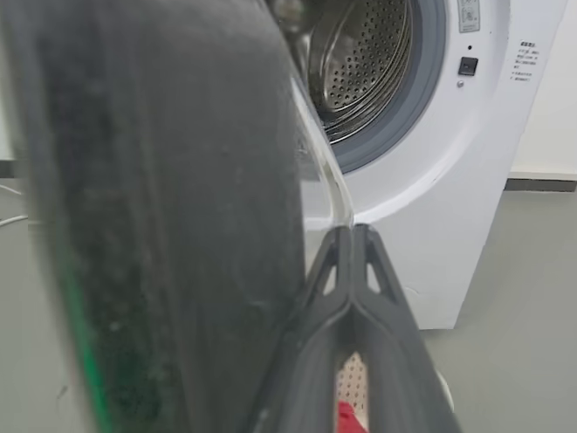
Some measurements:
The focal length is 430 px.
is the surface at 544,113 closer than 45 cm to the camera No
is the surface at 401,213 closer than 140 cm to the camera Yes
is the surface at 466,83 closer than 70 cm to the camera Yes
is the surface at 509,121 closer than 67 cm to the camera Yes
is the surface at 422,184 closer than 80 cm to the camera Yes
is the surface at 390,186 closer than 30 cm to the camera No
